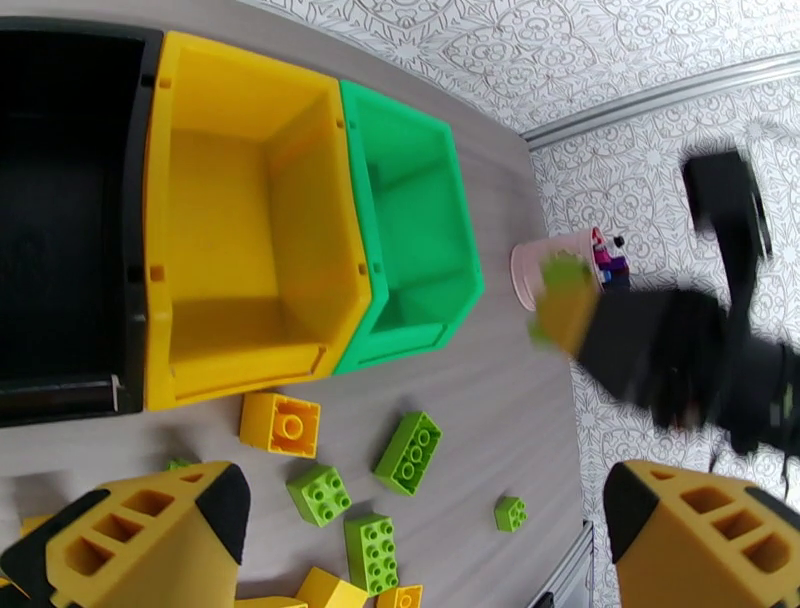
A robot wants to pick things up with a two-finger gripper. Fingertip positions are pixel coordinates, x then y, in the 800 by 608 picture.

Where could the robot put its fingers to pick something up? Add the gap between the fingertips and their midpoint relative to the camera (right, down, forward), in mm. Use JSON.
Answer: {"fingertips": [[501, 542], [503, 484]], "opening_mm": 75, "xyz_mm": [105, 253, 435]}

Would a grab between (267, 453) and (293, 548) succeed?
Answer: No

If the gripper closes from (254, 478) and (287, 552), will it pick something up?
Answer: No

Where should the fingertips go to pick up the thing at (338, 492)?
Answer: [[282, 517], [339, 466]]

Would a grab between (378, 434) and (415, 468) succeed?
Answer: Yes

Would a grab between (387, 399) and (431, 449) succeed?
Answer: Yes

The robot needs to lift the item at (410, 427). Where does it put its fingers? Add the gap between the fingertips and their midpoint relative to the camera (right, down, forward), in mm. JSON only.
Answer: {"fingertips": [[389, 502], [406, 403]], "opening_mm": 86, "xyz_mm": [-12, 126, 327]}

